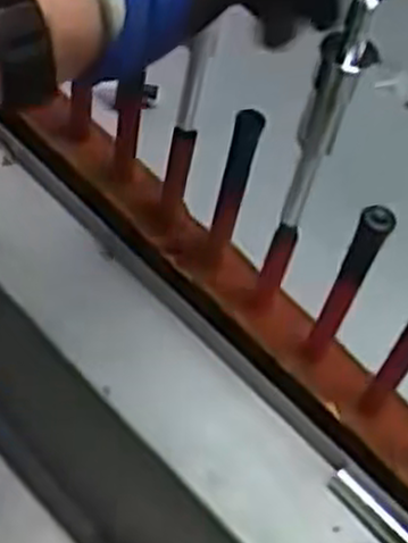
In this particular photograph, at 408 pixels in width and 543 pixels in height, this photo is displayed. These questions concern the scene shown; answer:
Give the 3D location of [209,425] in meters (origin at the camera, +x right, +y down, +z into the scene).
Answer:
(0.004, 0.104, 0.576)

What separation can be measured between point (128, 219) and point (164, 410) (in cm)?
16.1

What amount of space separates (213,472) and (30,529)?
21.7 cm

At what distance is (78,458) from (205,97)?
31.1 cm

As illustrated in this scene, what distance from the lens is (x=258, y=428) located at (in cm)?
57.9

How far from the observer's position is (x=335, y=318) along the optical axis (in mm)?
584

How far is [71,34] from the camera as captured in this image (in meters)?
0.41

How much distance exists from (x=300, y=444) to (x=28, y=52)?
0.32 m

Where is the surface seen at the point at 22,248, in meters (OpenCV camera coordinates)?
(-0.139, -0.018, 0.660)

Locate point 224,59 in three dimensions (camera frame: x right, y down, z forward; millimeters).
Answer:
(12, -127, 543)

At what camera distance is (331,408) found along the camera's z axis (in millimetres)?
584

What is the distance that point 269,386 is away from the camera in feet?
1.95

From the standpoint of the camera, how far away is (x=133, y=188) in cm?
67.4

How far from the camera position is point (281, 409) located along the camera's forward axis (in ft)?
1.93

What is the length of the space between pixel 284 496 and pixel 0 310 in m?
0.27

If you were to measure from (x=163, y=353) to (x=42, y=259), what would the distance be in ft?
0.40

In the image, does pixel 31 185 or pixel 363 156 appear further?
pixel 363 156

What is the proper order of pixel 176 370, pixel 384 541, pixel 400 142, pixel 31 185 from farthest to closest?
pixel 400 142 → pixel 31 185 → pixel 176 370 → pixel 384 541

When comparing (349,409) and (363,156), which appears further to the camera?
(363,156)

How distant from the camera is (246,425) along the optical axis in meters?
0.58

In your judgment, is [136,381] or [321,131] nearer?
[321,131]

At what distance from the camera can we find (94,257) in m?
0.66

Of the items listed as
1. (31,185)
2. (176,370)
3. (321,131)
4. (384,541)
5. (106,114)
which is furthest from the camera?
(106,114)
